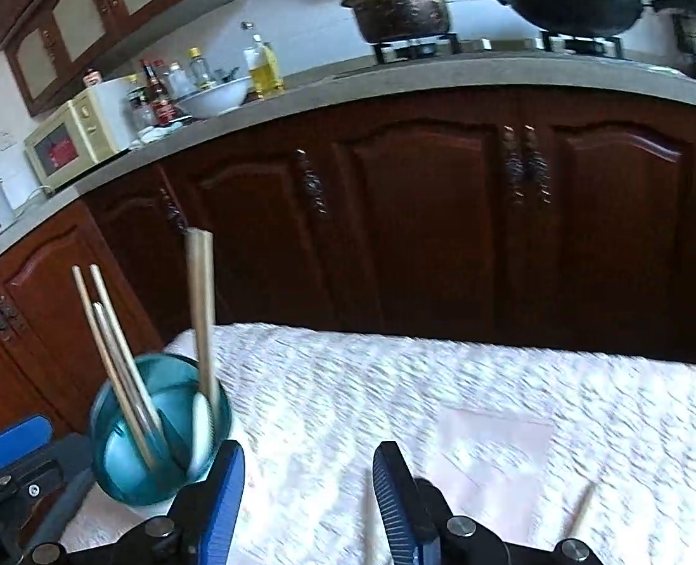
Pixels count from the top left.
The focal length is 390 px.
Prompt: Of the two, the spot at pixel column 165, row 404 and the spot at pixel column 174, row 264, which one is farther back?
Response: the spot at pixel column 174, row 264

Prompt: What's the 3D distance the spot at pixel column 506, row 487 to the spot at pixel column 165, row 404?
Response: 11.4 inches

Prompt: Give me the depth of the spot at pixel column 187, row 28.
Response: 46.2 inches

Prompt: Which one's further back, the spot at pixel column 408, row 532 or the spot at pixel column 70, row 252?
Response: the spot at pixel column 70, row 252

Prompt: Does the spot at pixel column 80, row 261 lie farther from the camera than the spot at pixel column 506, row 487?
Response: yes

Prompt: I'm wondering how far the spot at pixel column 408, row 532 is from the spot at pixel column 174, row 264.
Response: 44.3 inches

Prompt: How far does the spot at pixel column 80, row 261 sit from the spot at pixel column 187, row 28?
Response: 37.7 inches

